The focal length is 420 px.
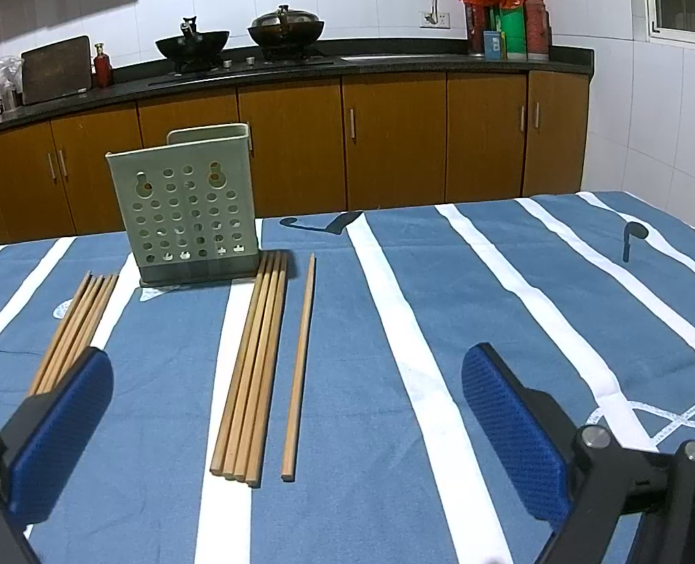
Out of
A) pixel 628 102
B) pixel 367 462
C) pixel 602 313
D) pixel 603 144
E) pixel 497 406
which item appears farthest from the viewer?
pixel 603 144

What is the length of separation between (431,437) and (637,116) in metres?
1.748

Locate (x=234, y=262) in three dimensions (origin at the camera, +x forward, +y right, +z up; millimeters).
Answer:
(410, -112, 18)

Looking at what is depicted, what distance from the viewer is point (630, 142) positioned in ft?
4.648

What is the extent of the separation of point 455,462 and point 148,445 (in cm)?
19.0

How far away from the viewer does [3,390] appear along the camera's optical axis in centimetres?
25.1

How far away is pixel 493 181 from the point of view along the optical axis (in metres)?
1.709

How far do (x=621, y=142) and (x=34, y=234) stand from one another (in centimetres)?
258.2

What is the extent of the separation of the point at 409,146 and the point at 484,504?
152.1cm

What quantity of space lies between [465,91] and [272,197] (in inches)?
34.43

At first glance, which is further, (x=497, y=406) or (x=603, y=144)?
(x=603, y=144)

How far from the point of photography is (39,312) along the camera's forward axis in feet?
1.147

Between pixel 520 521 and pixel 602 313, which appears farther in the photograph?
pixel 602 313

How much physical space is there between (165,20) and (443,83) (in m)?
1.334

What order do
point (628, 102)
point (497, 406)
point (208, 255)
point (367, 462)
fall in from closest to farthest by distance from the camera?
point (497, 406) < point (367, 462) < point (208, 255) < point (628, 102)

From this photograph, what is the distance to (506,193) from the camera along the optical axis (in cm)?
175.4

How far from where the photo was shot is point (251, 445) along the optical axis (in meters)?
0.239

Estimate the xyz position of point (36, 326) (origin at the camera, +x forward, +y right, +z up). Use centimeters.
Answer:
(32.9, -30.0, -5.3)

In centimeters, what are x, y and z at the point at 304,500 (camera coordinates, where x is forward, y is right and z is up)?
(21.1, -2.0, -12.2)

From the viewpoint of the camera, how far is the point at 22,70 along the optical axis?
146.3cm

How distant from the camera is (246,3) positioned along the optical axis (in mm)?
1631

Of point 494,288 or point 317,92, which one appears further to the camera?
point 317,92

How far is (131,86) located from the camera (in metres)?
1.432
